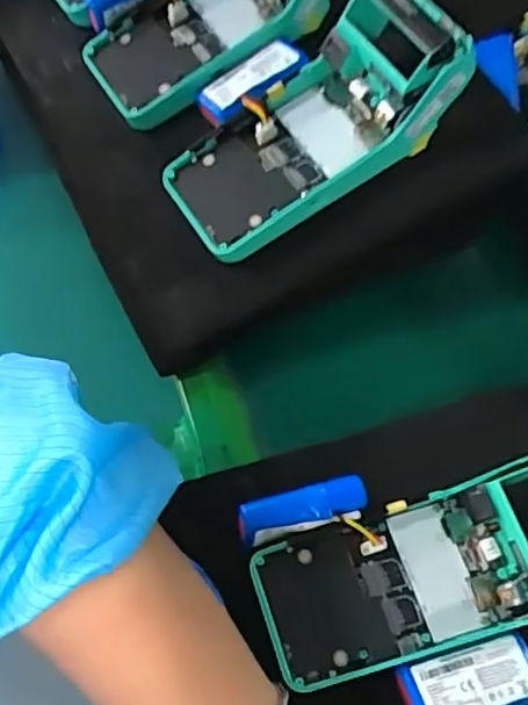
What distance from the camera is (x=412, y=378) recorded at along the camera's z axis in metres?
0.45

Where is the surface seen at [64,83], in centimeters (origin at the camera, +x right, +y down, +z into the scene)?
(-13.3, -17.8, 44.0)

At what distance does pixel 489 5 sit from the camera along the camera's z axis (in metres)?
0.57

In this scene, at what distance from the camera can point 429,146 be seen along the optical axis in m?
0.41

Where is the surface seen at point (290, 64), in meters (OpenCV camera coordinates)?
(0.015, -0.172, 0.411)

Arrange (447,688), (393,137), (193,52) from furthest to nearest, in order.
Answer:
(193,52)
(393,137)
(447,688)

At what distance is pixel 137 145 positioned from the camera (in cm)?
43.0

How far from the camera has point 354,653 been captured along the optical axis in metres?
0.34

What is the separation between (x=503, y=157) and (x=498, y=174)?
0.040 feet

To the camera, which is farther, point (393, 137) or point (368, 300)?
point (368, 300)

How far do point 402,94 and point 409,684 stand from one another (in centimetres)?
30.4

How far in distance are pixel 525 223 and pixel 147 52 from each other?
0.26m

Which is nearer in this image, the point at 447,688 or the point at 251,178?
the point at 447,688

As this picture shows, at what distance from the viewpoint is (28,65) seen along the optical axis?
1.451ft

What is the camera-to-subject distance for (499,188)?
39.0 centimetres

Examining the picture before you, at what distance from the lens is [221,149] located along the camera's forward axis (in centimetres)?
40.3

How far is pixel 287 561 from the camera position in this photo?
13.88 inches

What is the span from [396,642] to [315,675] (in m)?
0.04

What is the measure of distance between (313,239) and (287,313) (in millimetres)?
47

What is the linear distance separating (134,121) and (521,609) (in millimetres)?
352

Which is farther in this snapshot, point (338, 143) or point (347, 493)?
point (338, 143)

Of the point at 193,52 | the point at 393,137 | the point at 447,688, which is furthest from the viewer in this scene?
the point at 193,52

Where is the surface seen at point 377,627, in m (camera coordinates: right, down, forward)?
(0.058, 0.143, 0.346)
